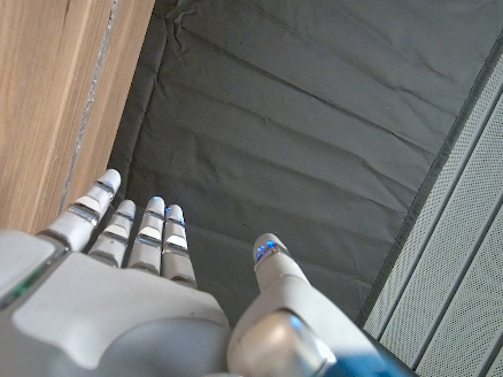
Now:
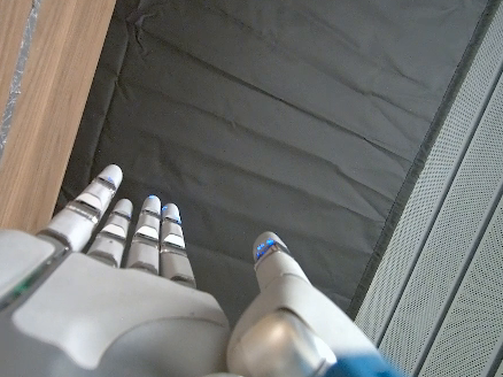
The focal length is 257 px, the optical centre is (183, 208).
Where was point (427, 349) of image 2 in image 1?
[433, 330]
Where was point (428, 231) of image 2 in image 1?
[438, 222]
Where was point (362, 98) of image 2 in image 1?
[391, 93]
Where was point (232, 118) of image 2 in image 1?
[266, 114]
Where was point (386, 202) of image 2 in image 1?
[410, 194]
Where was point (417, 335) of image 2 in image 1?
[423, 320]
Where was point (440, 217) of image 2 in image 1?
[449, 205]
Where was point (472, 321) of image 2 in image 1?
[478, 303]
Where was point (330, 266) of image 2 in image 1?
[353, 254]
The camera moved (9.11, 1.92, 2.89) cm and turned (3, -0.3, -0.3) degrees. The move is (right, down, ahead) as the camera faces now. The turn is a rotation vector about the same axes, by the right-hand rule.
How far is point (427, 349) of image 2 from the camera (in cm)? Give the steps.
In image 1: (433, 330)
Lens distortion: small, but non-square pixels can throw off triangulation
Depth by eye ≈ 110.3 cm
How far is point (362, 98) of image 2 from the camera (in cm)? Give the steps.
In image 1: (391, 93)
Lens distortion: small, but non-square pixels can throw off triangulation
Depth by eye ≈ 62.1 cm
